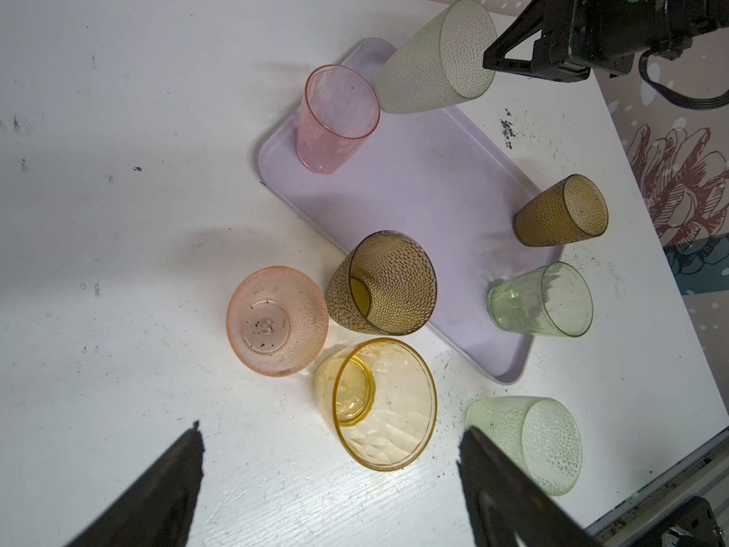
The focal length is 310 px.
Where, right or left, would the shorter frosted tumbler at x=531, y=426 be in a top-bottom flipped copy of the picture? Right
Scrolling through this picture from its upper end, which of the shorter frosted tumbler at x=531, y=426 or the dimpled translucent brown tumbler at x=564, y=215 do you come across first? The dimpled translucent brown tumbler
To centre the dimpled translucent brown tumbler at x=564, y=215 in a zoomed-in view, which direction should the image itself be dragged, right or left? Left
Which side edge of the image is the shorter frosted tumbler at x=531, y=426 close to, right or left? Right
